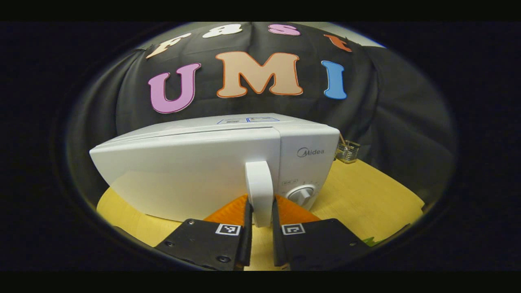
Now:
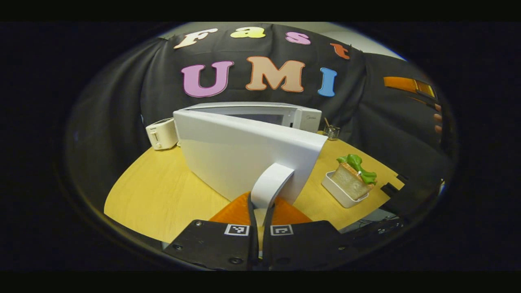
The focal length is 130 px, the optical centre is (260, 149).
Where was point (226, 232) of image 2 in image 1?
on the gripper
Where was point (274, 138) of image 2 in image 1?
moved
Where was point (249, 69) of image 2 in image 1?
[220, 70]
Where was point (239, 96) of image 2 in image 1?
[213, 108]
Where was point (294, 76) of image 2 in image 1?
[286, 73]
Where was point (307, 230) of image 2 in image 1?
on the gripper
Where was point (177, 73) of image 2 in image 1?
[145, 86]
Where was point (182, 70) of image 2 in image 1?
[149, 81]
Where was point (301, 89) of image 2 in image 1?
[299, 91]
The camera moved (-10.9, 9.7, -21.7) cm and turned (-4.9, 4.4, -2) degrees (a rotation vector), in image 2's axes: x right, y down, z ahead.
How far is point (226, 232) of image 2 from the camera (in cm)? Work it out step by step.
Same point in image 1: it moves with the camera, so can't triangulate
Estimated depth ≈ 6.4 cm
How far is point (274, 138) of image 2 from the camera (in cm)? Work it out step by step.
Same point in image 1: it moved, so can't triangulate
Estimated depth ≈ 11.9 cm
